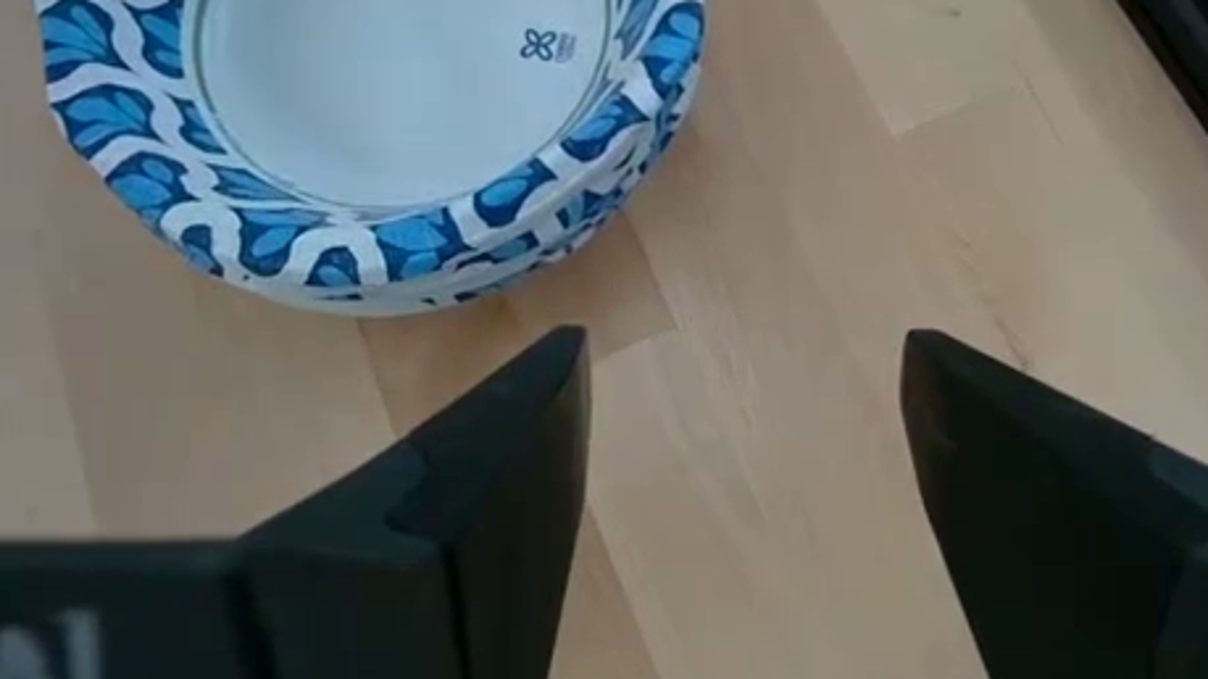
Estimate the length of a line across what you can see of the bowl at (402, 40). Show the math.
True size ≈ 17.3 cm
Edges: (43, 40), (701, 40)
Size in pixels = 701 - 43 = 658 px
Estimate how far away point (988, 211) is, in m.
0.28
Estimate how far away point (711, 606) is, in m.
0.25
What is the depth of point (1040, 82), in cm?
29.6
